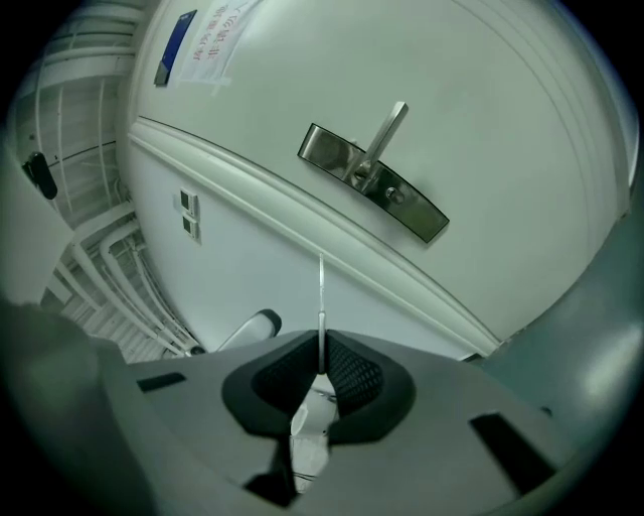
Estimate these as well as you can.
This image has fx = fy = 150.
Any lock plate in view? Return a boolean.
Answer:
true
